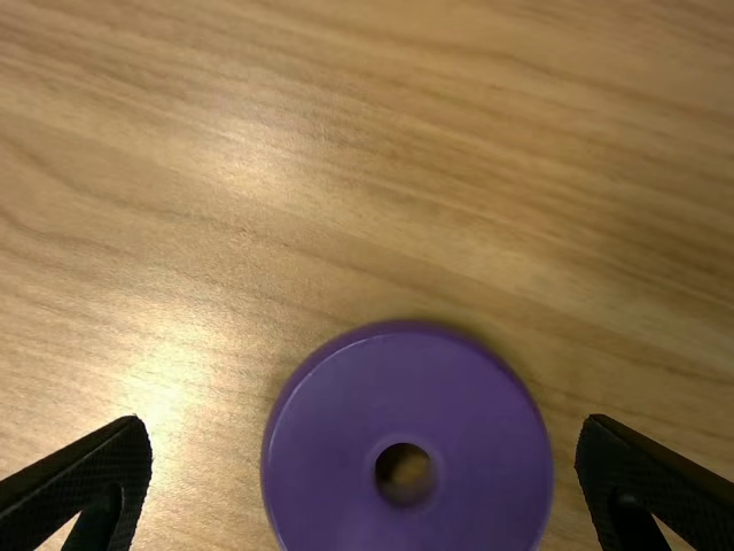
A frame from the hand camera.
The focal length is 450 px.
Question: So how far is point 492,170 from point 336,359 (meters)? Round it.
Answer: 0.08 metres

Question: Say the depth of point 95,499. In meters, please. Round it.
Answer: 0.08 metres

Question: Depth to point 387,64, please. In meters, please. Round it.
Answer: 0.14 metres

Question: how far away is point 336,359 from the camera in this shot
In meters, please. Round it.
Answer: 0.11 metres

Question: point 176,326 further than 0.067 metres from cam
(Y/N)
Answer: Y

Question: Straight-line distance, point 176,326 to point 95,499 (meters)? Round it.
Answer: 0.06 metres

Question: How much distance separates the camera from point 181,212 (meters)? Round it.
Answer: 0.14 metres

